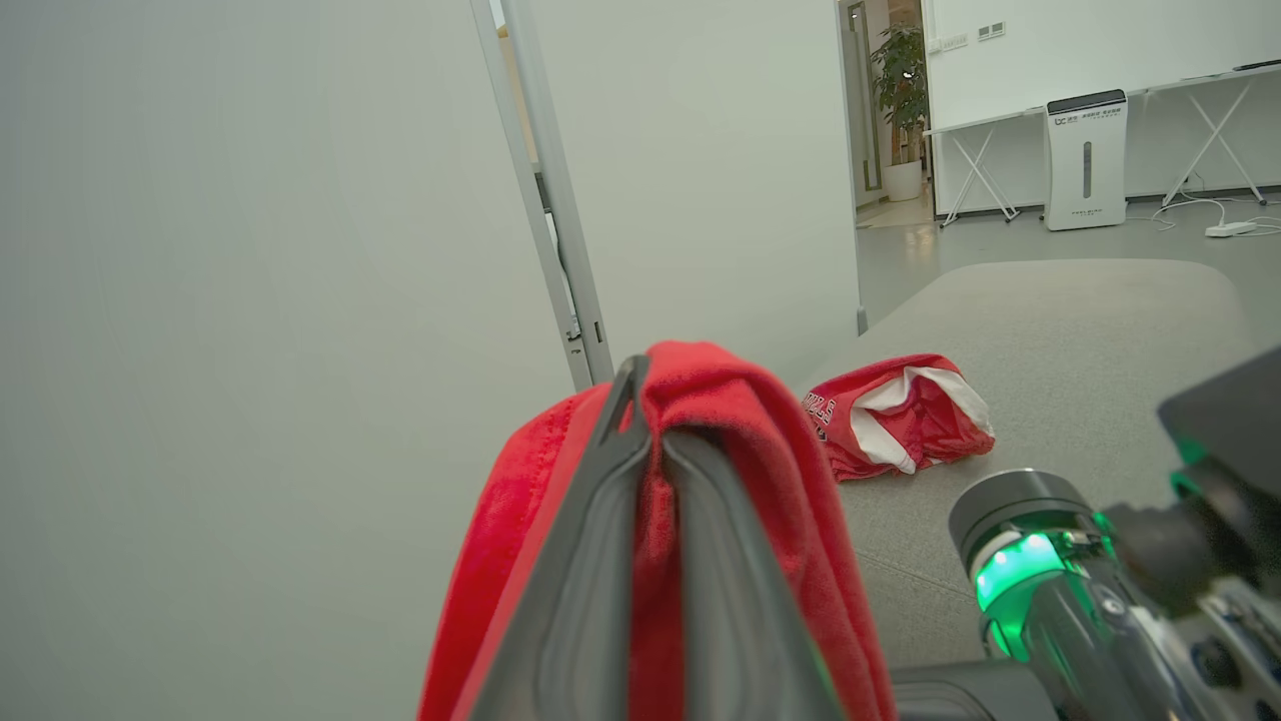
the white appliance at pixel [1083, 118] or the red clothing at pixel [709, 392] in front	The red clothing.
the white appliance at pixel [1083, 118] actual length	0.72 meters.
